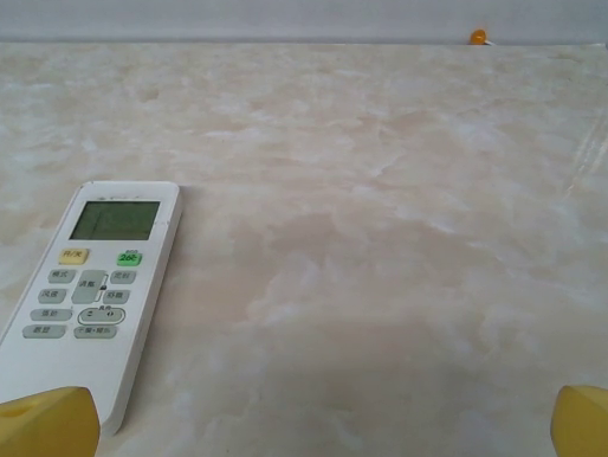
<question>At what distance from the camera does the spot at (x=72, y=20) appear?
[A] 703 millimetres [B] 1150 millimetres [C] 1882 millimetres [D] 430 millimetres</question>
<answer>[D]</answer>
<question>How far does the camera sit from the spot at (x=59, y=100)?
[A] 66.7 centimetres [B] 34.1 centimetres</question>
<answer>[B]</answer>
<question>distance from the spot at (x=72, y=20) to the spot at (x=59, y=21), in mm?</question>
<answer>13 millimetres.</answer>
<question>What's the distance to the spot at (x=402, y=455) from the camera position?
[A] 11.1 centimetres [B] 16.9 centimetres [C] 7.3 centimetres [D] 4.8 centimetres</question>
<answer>[B]</answer>
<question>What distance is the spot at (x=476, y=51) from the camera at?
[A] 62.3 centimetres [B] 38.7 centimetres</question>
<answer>[B]</answer>
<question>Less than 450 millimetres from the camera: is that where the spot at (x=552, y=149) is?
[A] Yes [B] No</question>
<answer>[A]</answer>
